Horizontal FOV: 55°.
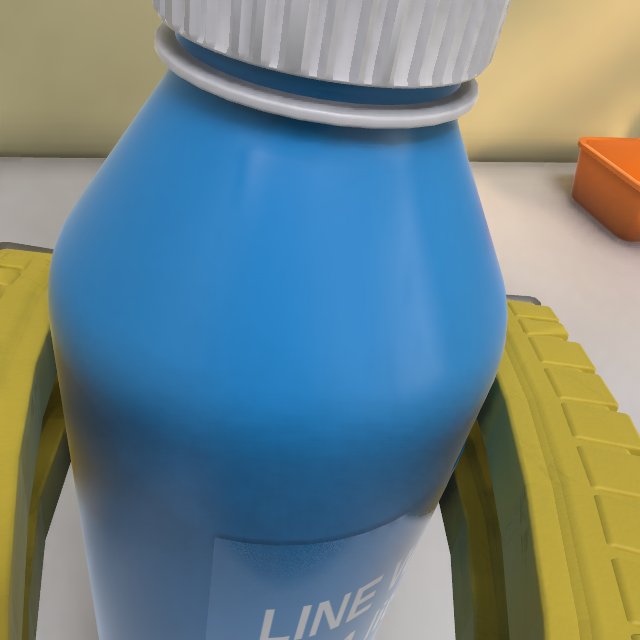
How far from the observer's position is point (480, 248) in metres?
0.100

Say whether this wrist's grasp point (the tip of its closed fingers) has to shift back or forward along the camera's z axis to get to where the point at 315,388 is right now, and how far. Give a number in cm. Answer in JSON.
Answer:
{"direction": "back", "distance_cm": 6.1}

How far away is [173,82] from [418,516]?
0.286 ft

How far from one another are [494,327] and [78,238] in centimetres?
7.0

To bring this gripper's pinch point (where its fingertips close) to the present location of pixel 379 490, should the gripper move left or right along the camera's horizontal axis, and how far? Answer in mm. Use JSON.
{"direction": "right", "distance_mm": 21}

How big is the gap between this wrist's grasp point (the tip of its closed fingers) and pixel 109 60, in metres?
0.452

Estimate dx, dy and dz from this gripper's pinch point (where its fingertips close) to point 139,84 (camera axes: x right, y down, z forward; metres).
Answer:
(-0.143, -0.211, 0.377)

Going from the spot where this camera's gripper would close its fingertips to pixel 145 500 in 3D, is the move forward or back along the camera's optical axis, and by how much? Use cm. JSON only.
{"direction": "back", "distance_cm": 4.4}

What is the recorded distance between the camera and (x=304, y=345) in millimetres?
84

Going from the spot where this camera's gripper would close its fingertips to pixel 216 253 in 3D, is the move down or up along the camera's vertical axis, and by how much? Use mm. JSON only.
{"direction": "up", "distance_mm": 18}

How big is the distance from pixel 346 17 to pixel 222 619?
0.107 m

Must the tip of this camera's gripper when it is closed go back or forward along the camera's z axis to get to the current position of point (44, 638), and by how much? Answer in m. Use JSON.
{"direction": "forward", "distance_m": 0.095}

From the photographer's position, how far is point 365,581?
4.77 inches

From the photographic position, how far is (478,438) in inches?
5.66

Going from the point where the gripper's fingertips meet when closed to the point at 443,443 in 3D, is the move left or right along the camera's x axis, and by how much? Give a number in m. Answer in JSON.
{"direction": "right", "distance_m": 0.032}

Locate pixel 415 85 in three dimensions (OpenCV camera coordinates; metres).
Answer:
(0.012, -0.029, 0.076)

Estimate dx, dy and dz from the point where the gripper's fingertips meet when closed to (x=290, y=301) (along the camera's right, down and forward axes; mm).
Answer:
(8, -12, -63)

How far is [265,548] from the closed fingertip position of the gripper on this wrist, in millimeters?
52

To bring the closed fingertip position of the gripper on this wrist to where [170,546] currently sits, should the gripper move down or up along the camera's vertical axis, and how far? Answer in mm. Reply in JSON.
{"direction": "down", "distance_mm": 30}

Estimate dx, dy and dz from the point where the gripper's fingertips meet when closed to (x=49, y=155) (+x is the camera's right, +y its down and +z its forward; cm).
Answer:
(-22.7, -15.4, 39.3)
